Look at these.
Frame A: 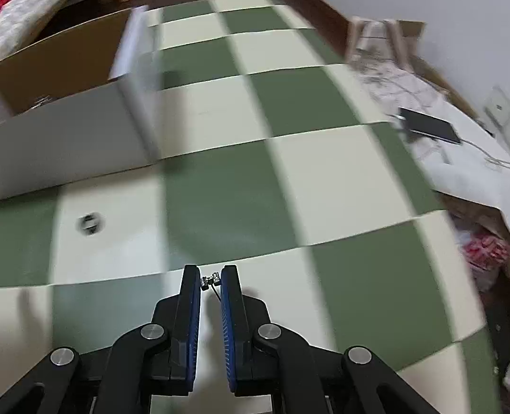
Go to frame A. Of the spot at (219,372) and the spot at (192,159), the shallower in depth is the spot at (219,372).
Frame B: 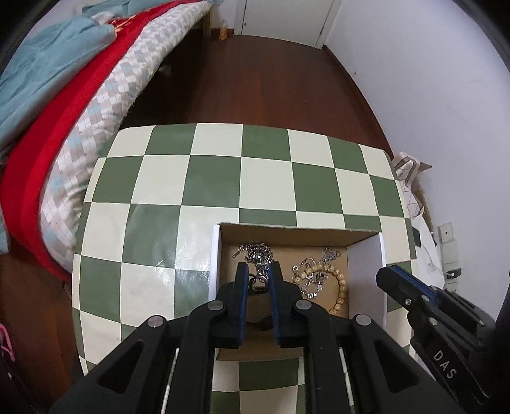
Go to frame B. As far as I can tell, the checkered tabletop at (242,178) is 0.255 meters from the camera.
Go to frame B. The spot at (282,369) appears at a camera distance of 0.182 meters.
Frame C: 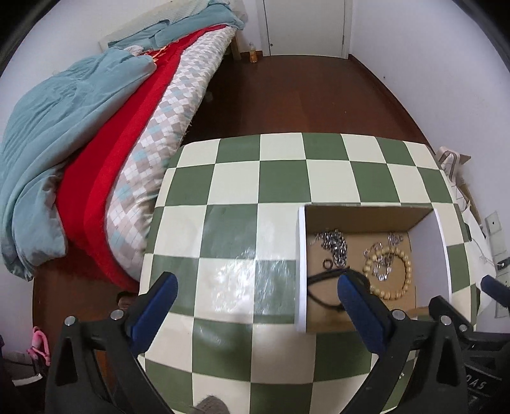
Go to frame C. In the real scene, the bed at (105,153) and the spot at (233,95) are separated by 1.103 meters, point to point.
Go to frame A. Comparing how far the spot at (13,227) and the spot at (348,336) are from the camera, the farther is the spot at (13,227).
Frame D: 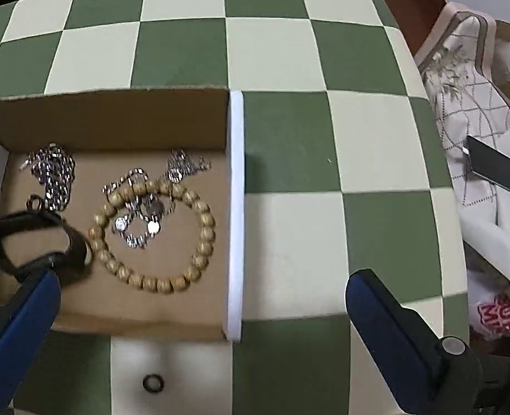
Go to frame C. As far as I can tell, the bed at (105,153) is 0.305 meters from the camera.
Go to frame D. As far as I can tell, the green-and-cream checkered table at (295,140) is 0.231 meters from the camera.
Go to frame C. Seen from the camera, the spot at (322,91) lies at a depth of 1.097 meters.
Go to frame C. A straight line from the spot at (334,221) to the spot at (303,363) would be 0.167 meters long.
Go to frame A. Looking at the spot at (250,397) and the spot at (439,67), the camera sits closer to the spot at (250,397).
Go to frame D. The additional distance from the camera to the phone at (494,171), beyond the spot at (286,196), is 0.289 meters.
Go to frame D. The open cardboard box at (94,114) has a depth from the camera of 0.172 meters.
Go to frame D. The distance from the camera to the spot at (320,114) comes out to 0.239 meters.
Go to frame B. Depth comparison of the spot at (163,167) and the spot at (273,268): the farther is the spot at (163,167).
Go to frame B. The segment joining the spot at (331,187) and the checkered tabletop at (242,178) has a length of 0.133 meters.
